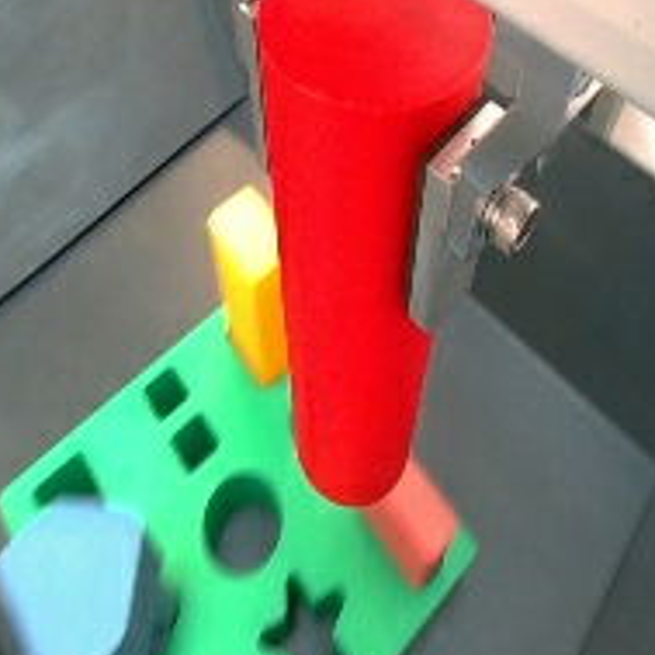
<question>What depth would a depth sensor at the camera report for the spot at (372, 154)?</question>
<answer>0.114 meters.</answer>
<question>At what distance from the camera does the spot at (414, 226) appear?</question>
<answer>0.131 meters.</answer>
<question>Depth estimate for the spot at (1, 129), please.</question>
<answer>0.484 meters.</answer>
